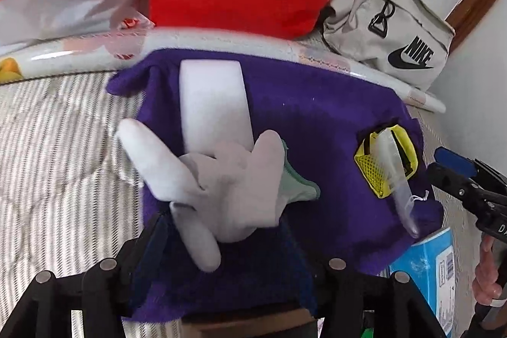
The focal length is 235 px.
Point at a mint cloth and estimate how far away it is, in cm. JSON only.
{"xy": [298, 187], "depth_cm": 17.8}
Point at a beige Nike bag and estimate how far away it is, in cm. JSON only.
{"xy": [391, 27], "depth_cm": 24.3}
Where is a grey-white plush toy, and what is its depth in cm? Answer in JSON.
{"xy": [219, 183], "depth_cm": 13.2}
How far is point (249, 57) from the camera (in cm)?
21.2
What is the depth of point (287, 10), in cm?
24.7
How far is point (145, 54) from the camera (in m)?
0.191
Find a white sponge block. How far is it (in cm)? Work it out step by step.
Pixel: (213, 102)
Endpoints: (180, 109), (247, 100)
Size in the image = sqrt((247 - 180)**2 + (109 - 100)**2) = 68 px
Real size ~ 5.1 cm
Distance = focal length * real size / size in the image = 235 * 5.1 / 68 = 17.6 cm
